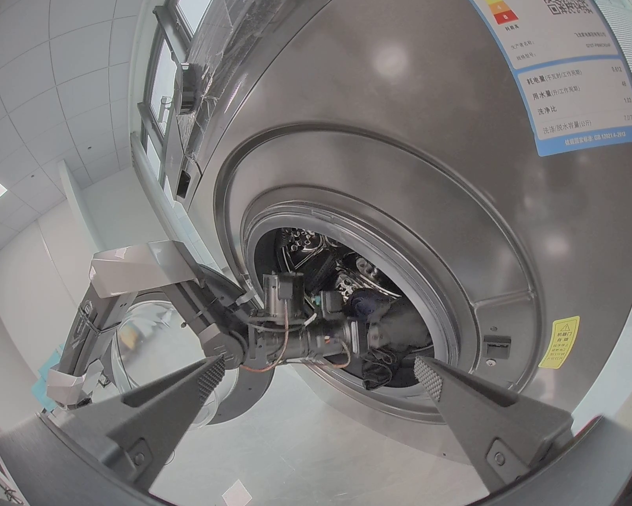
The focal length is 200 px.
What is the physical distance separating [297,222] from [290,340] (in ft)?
0.509

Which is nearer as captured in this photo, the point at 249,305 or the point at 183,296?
the point at 183,296

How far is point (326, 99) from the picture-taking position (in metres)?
0.103

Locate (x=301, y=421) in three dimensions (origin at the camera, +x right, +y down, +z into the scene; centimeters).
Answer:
(-4.7, 56.8, 56.6)

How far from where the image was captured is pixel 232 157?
19.1 cm

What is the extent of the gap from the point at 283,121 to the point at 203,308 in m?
0.225

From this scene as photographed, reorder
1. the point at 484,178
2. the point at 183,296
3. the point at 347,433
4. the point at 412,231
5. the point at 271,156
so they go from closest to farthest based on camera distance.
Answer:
the point at 484,178 → the point at 412,231 → the point at 271,156 → the point at 183,296 → the point at 347,433

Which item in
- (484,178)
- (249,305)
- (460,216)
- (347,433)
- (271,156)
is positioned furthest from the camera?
(347,433)

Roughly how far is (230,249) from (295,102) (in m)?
0.293

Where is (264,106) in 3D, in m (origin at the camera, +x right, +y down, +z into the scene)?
(-0.038, -0.109, 0.130)

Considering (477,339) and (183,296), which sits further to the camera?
(183,296)

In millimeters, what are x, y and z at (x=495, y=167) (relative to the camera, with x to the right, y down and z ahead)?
(82, -39, 70)

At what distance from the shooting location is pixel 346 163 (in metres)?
0.126

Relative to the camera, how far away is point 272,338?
24.4 centimetres

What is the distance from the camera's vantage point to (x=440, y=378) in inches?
2.93

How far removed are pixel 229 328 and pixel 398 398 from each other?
267 millimetres

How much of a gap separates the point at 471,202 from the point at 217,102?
0.212m

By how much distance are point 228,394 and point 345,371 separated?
0.288m

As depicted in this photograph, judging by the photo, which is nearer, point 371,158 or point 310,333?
point 371,158

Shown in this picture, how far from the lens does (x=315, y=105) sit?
0.109 metres

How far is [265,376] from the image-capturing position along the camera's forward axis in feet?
1.349

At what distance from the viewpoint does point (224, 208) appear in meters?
0.276

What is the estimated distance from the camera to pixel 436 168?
91 mm
